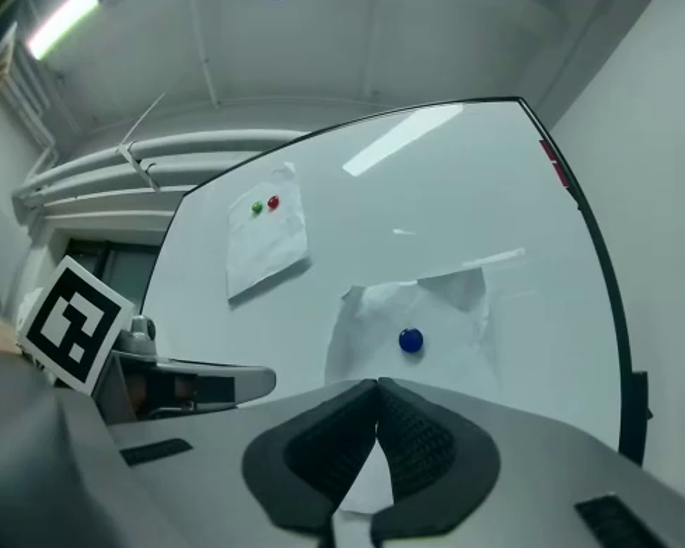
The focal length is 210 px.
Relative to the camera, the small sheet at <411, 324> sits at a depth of 246mm.
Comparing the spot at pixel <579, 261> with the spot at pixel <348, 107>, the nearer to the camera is the spot at pixel <579, 261>.
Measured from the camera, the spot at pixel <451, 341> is 218mm away.
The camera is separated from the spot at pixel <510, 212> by 235mm.
